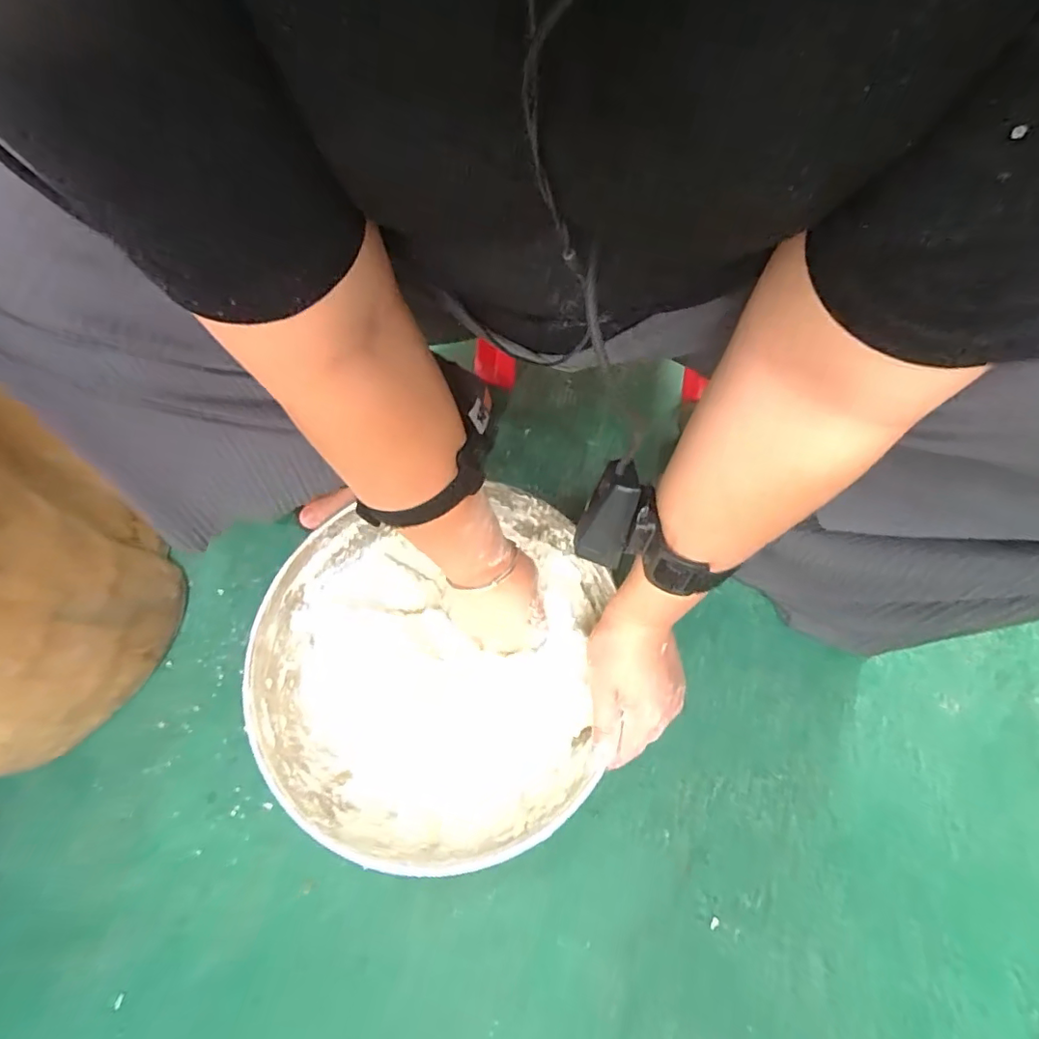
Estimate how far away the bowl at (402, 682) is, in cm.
48.0
